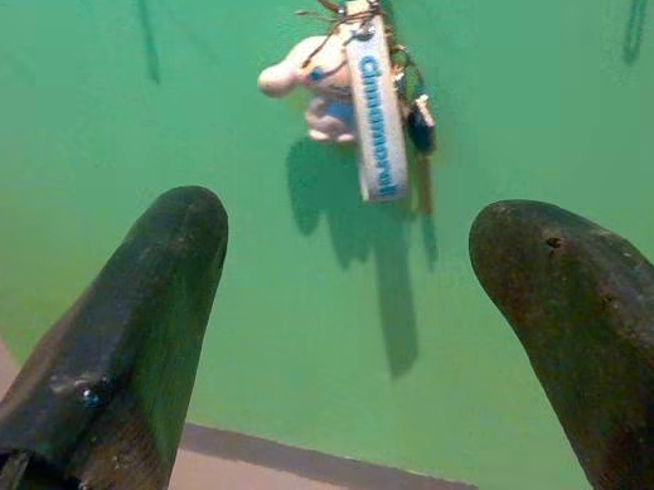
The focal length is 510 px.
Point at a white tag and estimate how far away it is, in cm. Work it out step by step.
Location: (381, 134)
Edges: (365, 19), (386, 199)
Size in pixels = √((386 − 365)² + (199 − 19)²) = 181 px
Actual size ≈ 5.7 cm
Distance = focal length × actual size / size in pixels = 510 × 5.7 / 181 = 16.1 cm
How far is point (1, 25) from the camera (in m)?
0.224
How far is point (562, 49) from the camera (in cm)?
15.8
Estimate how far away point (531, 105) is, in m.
0.168
